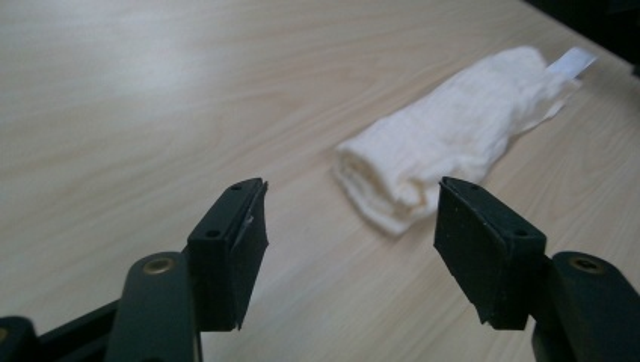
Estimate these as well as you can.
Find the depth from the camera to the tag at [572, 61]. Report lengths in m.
0.399
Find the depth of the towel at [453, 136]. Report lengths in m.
0.229
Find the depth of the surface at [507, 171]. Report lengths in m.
0.241
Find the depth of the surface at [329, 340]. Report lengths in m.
0.140
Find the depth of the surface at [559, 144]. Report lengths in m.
0.282
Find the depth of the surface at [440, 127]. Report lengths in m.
0.229
